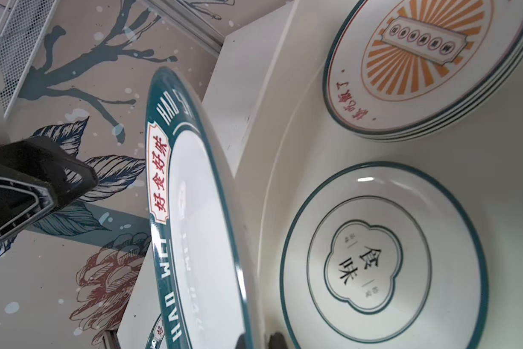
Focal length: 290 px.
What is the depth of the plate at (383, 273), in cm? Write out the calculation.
Real span ≈ 17.5 cm
Edges: (280, 285), (487, 285)
Span in the image = 487 − 280 = 207 px
Distance = focal length × real span ÷ span in the image = 290 × 17.5 ÷ 207 = 24.5 cm
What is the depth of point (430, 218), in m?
0.224
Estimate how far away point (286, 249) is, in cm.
31.4
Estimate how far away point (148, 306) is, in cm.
56.9
